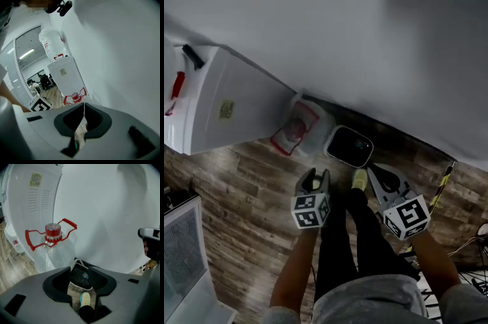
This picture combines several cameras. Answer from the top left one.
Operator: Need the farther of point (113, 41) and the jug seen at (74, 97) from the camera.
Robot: the jug seen at (74, 97)
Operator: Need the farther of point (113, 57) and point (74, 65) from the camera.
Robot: point (74, 65)
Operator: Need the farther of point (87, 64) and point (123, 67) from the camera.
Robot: point (87, 64)
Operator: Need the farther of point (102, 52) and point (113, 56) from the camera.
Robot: point (102, 52)
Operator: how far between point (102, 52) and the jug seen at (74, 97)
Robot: 0.351 metres
